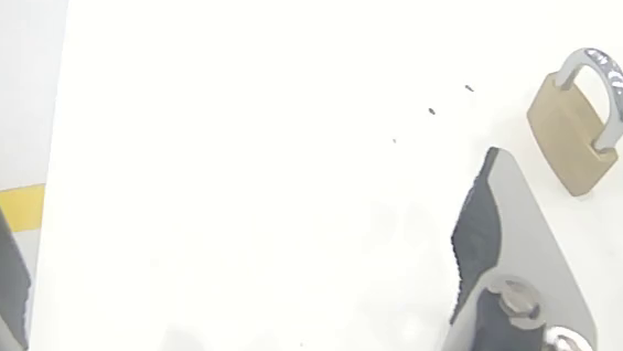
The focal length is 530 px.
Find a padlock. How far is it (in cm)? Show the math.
Pixel: (579, 134)
Opposite edges: (544, 78), (617, 152)
Span in pixels = √((617 − 544)² + (152 − 78)²) = 104 px
Real span ≈ 4.3 cm
Distance from the camera = focal length × real span / span in pixels = 530 × 4.3 / 104 = 21.9 cm
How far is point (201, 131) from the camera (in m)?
0.283
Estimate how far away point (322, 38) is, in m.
0.300
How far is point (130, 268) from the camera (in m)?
0.250
